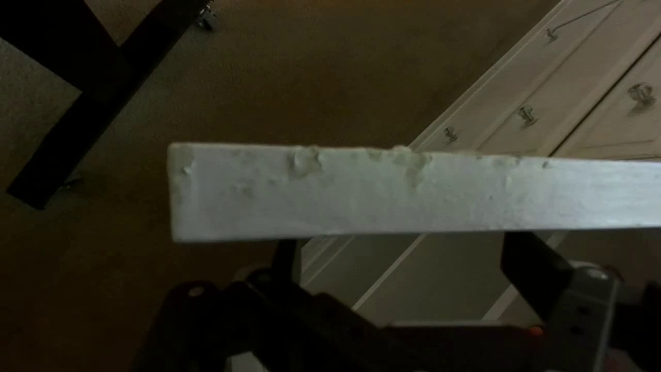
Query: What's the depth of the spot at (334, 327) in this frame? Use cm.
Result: about 8.6 cm
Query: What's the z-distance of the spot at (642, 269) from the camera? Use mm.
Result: about 516 mm
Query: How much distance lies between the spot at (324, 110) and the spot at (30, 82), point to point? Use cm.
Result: about 71.2 cm
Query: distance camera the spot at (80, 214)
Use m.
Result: about 0.928 m
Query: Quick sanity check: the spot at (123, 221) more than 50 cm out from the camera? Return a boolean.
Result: true
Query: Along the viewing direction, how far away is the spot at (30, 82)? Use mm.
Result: about 885 mm
